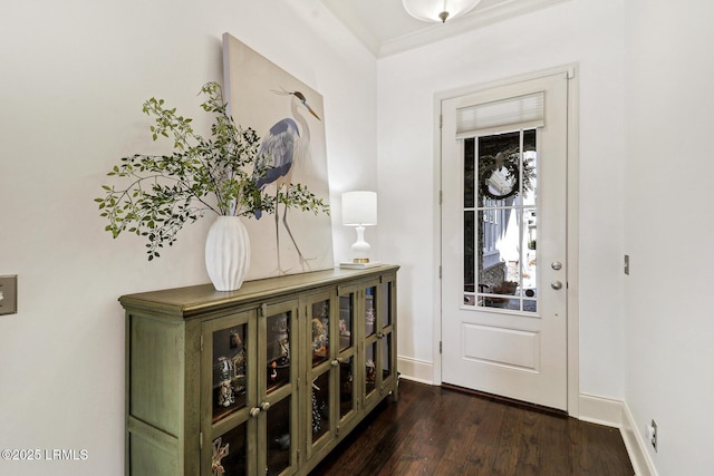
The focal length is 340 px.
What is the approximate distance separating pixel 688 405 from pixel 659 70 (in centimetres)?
142

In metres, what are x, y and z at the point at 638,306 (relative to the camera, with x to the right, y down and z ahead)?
(1.56, 0.38, 1.90)

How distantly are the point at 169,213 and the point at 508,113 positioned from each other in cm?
244

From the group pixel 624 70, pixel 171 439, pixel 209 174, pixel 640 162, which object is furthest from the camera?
pixel 624 70

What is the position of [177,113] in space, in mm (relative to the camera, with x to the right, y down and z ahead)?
(-810, -565, 1549)

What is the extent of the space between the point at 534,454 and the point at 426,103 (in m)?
2.67

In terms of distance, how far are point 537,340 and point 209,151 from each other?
2.51 metres

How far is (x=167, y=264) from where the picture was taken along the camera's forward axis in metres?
1.49

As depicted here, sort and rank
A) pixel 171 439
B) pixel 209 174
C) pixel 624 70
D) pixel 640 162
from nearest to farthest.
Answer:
pixel 171 439
pixel 209 174
pixel 640 162
pixel 624 70

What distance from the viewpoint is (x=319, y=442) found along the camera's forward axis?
1.75 meters

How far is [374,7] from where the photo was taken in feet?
8.61

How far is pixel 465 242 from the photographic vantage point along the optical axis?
280 cm

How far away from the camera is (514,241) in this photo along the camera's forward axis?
262 centimetres

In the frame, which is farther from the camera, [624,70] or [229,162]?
[624,70]

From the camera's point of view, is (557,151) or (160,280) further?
(557,151)

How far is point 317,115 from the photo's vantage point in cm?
237

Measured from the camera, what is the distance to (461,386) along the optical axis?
2.81 meters

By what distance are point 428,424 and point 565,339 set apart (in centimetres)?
114

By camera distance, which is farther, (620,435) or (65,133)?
(620,435)

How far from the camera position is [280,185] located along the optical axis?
2.00 metres

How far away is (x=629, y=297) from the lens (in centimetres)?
210

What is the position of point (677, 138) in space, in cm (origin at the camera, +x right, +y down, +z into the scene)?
(127, -39, 135)

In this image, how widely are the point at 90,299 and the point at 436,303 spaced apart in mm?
2365
